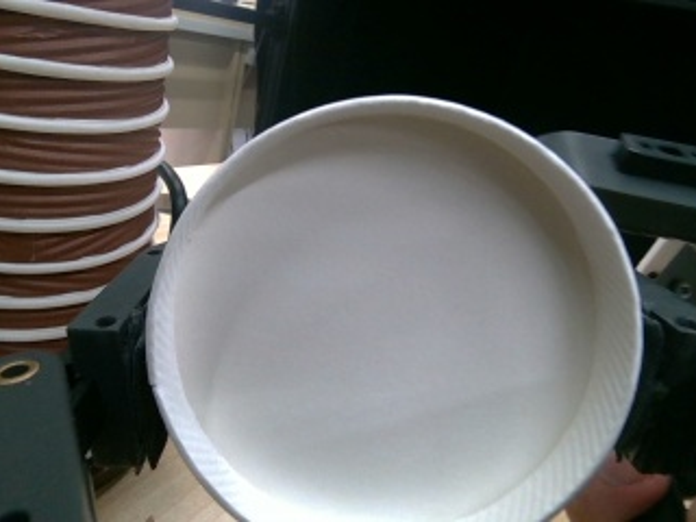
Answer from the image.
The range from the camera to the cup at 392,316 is 86 millimeters.
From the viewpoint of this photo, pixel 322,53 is 1389 millimeters away.
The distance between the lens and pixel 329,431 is 84 millimeters.
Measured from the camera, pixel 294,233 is 85 millimeters away.
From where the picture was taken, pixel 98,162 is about 139 millimeters away.
